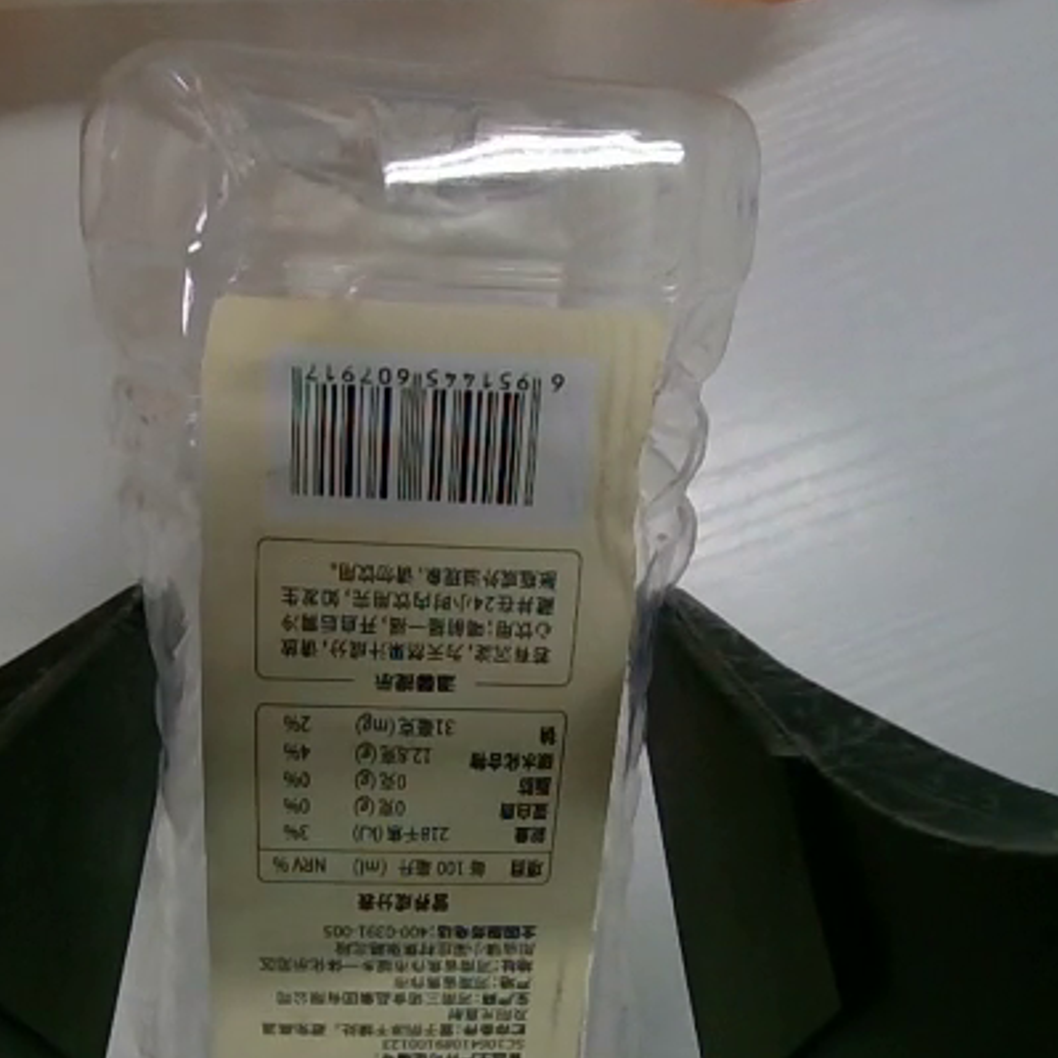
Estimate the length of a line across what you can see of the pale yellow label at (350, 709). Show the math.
True span ≈ 5.1 cm
Endpoints: (206, 705), (619, 719)
Apparent span = sqrt((619 - 206)^2 + (719 - 705)^2) = 413 px
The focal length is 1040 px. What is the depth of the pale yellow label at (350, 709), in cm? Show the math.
Distance from the camera = focal length * true span / apparent span = 1040 * 5.1 / 413 = 12.8 cm
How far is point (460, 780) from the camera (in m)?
0.130
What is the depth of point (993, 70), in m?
0.190
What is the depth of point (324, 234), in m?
0.130
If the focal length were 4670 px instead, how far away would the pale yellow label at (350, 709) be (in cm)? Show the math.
Distance from the camera = focal length * true span / apparent span = 4670 * 5.1 / 413 = 57.7 cm
